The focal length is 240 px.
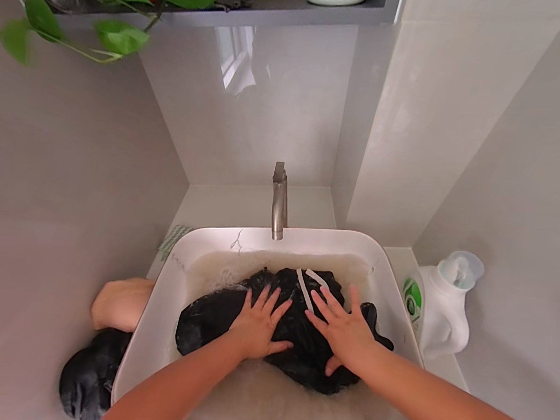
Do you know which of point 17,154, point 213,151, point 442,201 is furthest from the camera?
point 213,151

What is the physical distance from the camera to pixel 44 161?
44.5 cm

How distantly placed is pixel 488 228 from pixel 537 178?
0.114 m

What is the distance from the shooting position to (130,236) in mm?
702

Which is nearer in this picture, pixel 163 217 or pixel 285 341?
pixel 285 341

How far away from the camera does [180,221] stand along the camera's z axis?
789 mm

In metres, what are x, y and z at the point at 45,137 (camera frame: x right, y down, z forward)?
(-0.433, -0.134, 0.433)

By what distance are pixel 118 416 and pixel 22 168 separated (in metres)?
0.424

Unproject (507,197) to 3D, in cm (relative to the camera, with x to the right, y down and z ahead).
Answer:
(39.6, -2.2, 40.9)

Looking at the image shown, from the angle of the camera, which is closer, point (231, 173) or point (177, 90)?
point (177, 90)

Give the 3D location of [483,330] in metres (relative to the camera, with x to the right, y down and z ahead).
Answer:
(0.379, 0.225, 0.438)

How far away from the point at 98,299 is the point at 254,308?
1.035ft

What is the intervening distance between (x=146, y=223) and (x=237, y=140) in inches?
15.51

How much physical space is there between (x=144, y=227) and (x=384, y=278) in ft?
2.307

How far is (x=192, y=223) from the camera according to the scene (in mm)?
791

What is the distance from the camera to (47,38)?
0.927 feet

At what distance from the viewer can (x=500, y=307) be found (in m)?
0.414

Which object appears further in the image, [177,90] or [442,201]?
[177,90]

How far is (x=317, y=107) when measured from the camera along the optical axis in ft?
2.255

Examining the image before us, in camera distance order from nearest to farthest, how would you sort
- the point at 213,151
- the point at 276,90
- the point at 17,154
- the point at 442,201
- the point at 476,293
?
1. the point at 17,154
2. the point at 476,293
3. the point at 442,201
4. the point at 276,90
5. the point at 213,151

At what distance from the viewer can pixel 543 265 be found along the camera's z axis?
358 millimetres

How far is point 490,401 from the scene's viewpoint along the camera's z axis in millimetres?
429

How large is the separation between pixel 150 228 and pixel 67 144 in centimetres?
33.8
